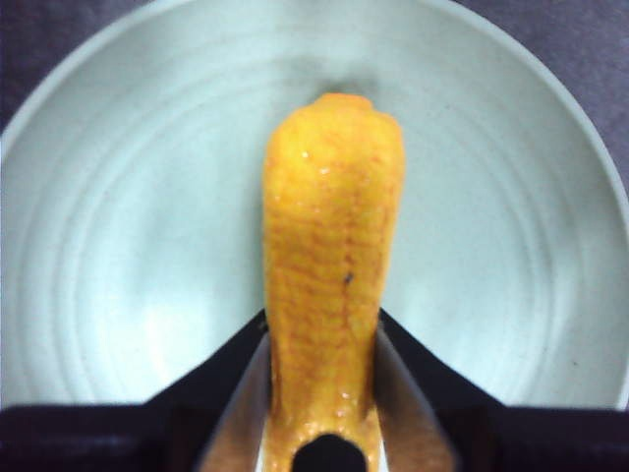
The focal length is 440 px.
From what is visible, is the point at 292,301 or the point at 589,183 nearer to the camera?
the point at 292,301

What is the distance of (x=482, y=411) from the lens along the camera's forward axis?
6.4cm

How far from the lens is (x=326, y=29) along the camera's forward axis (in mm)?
131

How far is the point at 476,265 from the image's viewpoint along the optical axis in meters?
0.158

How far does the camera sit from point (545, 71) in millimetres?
131

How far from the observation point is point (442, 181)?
0.500 feet

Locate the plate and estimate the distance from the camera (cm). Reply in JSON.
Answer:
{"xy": [109, 256], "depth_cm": 14.2}

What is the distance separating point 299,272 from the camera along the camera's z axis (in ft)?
0.366

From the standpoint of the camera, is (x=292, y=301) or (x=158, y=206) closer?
(x=292, y=301)

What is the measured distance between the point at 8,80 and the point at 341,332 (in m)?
0.128

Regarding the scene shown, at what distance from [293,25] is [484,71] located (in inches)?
2.33

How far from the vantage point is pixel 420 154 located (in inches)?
5.91

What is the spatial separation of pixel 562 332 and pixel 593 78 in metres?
0.092

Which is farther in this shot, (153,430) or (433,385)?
(433,385)

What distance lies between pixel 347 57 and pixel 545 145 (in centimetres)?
6.9

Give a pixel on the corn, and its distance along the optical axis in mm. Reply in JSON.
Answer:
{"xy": [333, 266], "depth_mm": 110}

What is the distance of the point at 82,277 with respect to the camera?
0.140 meters

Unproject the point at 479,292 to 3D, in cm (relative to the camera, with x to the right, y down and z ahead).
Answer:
(5.6, 2.1, 16.0)

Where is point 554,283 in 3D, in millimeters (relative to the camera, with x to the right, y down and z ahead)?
(82, 17, 158)
